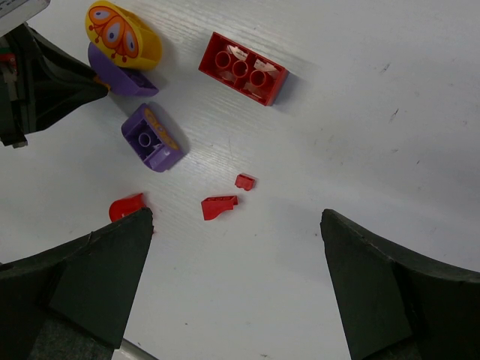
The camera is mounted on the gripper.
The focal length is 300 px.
Input: How far is the red brick near 241,67 from where the fingertips are in centimetres? Reply in plain English.
Output: The gap from the gripper tips to the red brick near 241,67 is around 13.7 cm.
